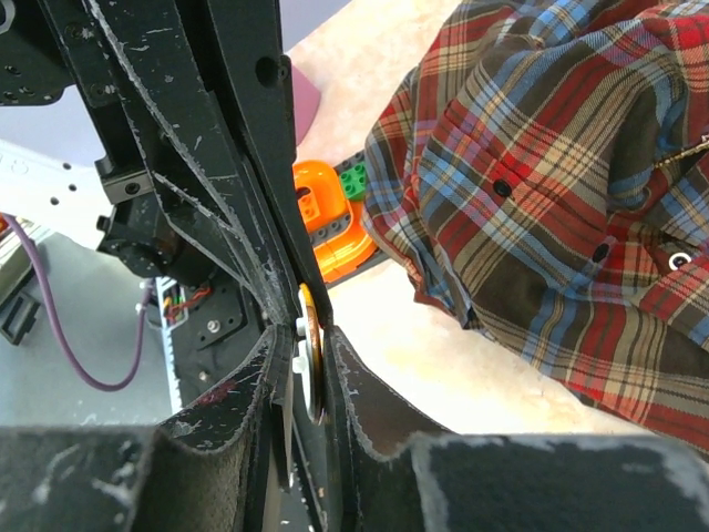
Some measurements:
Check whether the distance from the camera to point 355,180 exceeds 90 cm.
no
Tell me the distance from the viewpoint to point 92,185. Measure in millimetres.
413 mm
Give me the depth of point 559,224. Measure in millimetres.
294 mm
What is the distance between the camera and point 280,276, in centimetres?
14 cm
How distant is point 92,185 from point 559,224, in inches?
15 in
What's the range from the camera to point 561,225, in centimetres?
29 cm
